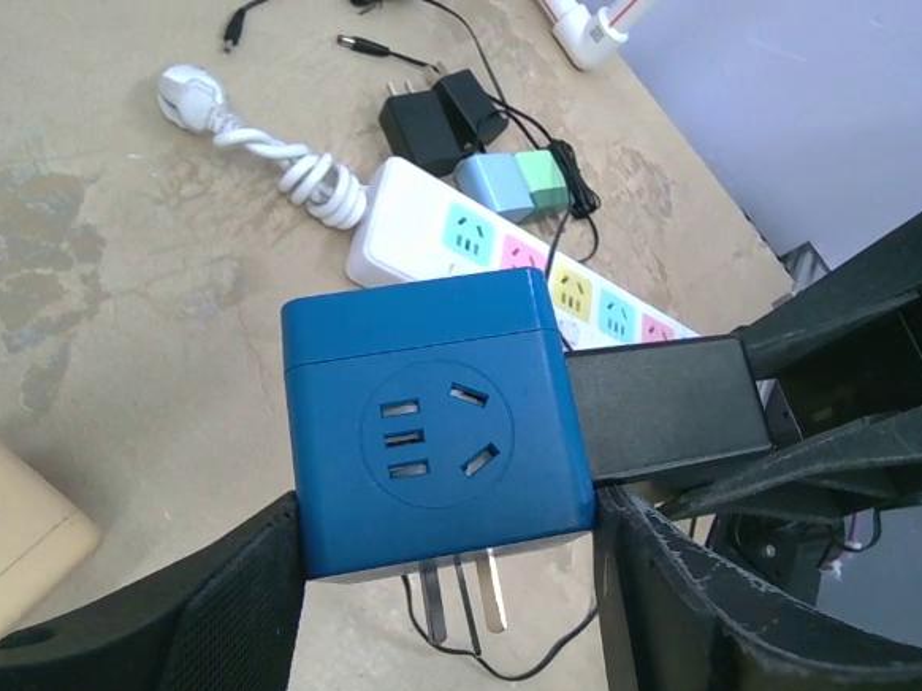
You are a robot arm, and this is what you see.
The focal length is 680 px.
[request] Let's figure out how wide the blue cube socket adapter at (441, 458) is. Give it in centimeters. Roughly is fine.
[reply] Approximately 6 centimeters.
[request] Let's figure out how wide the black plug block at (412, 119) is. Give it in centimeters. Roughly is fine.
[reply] Approximately 4 centimeters.
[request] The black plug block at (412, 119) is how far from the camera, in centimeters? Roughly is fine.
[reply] Approximately 42 centimeters.
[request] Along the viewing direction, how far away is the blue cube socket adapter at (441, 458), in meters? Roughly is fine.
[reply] Approximately 0.14 meters.
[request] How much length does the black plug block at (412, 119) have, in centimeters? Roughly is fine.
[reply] Approximately 6 centimeters.
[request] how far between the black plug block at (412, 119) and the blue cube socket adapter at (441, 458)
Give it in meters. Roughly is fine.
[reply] Approximately 0.34 meters.
